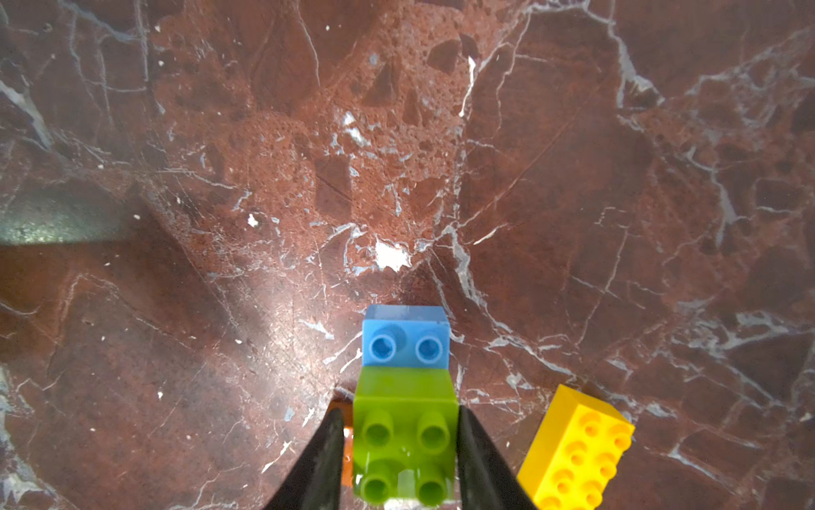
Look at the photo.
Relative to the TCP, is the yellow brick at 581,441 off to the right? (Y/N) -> Y
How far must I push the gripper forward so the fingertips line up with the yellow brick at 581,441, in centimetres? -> around 3.1 centimetres
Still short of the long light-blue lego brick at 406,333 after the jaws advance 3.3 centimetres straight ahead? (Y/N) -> N
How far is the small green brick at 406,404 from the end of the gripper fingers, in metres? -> around 0.014 metres
